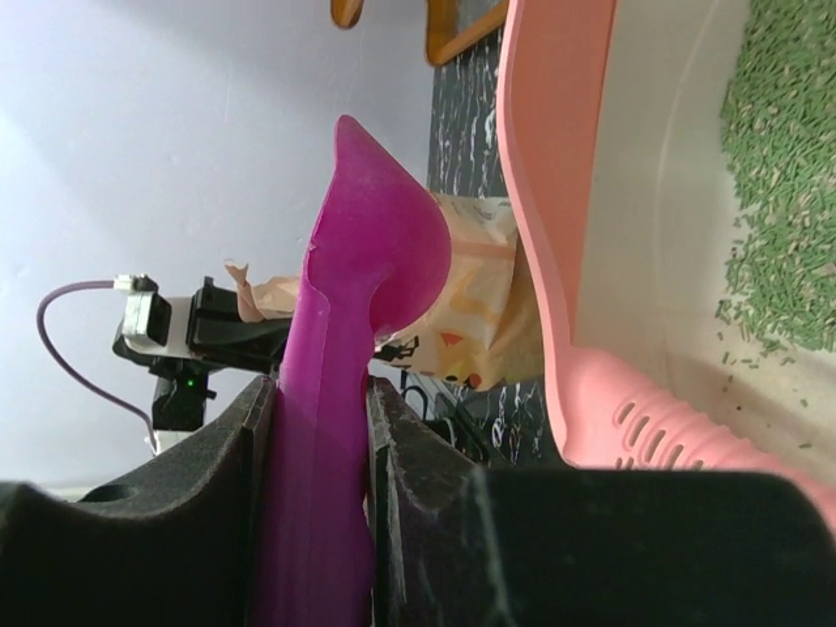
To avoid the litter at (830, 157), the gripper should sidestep left.
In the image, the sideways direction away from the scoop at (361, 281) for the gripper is left.
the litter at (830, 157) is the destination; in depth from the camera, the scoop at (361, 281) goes farther
